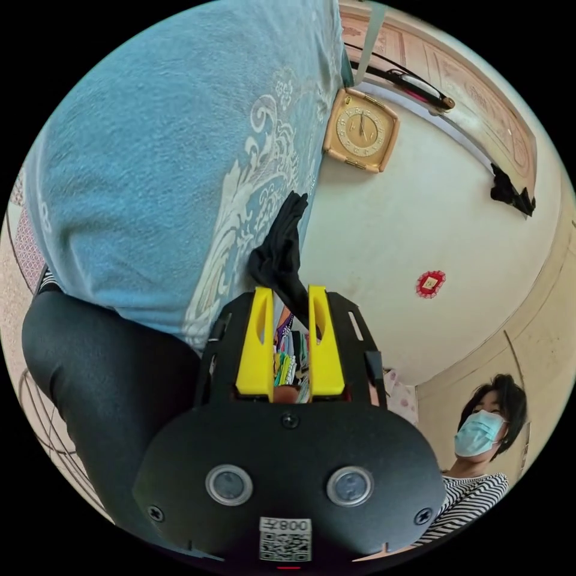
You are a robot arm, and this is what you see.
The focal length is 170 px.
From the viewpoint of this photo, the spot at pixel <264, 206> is 10.8in away.
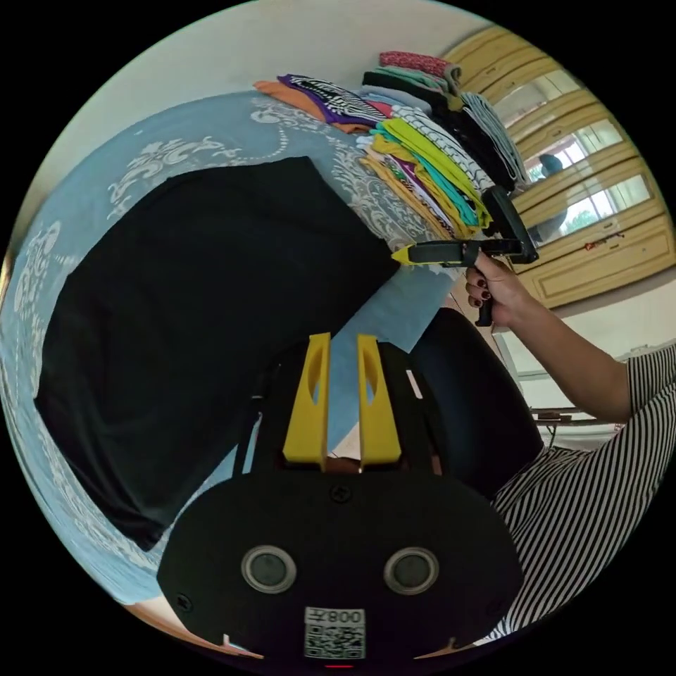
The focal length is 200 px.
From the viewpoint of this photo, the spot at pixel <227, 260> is 12.5in away.
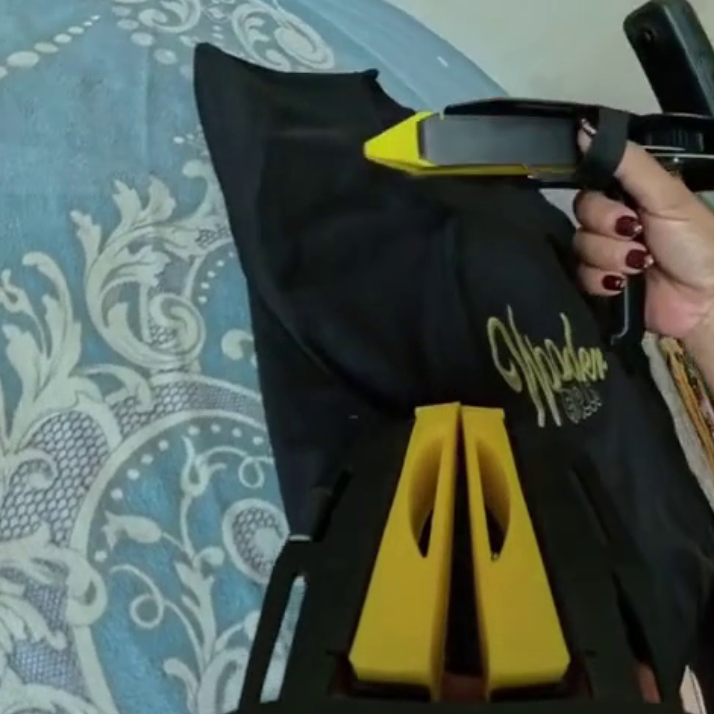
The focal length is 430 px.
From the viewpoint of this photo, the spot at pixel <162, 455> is 7.7in away.
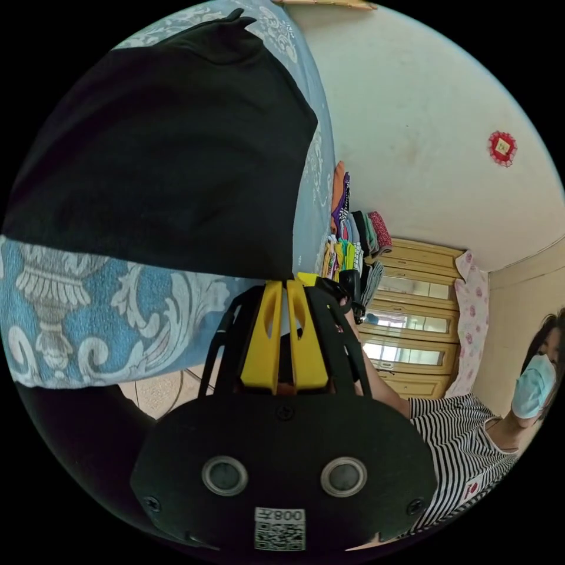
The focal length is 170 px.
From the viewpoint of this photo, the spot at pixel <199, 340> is 6.8in away.
